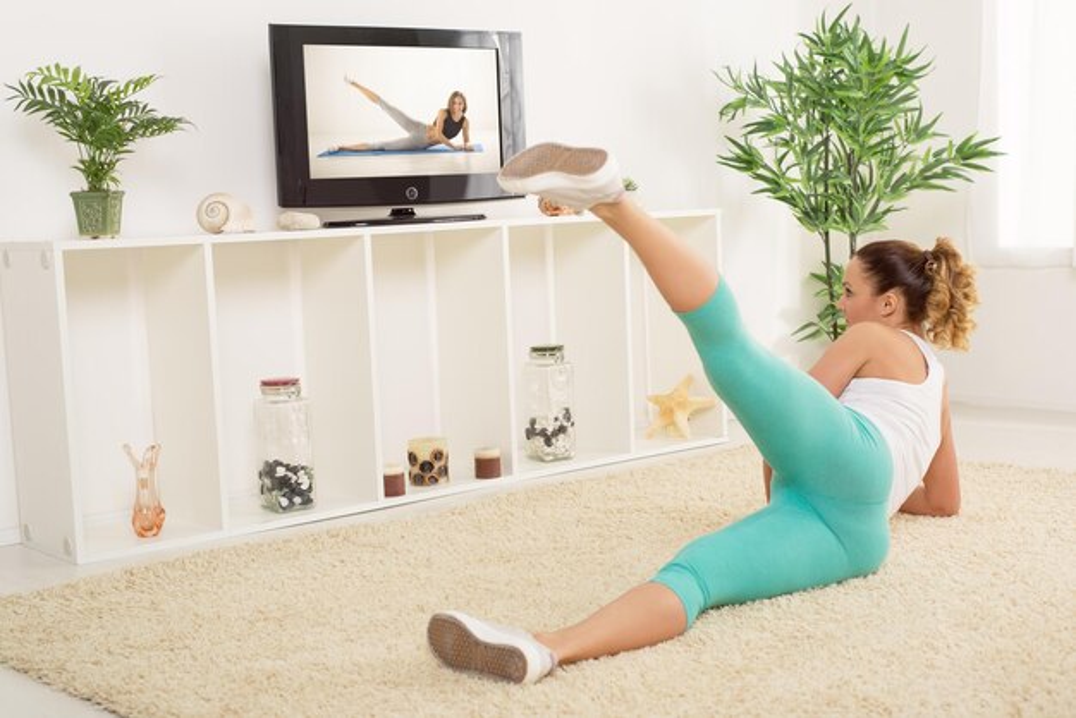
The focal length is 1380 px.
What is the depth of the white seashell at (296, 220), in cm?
333.2
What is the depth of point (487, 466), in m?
3.59
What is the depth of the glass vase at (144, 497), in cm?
308.6
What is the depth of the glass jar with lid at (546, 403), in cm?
377.0
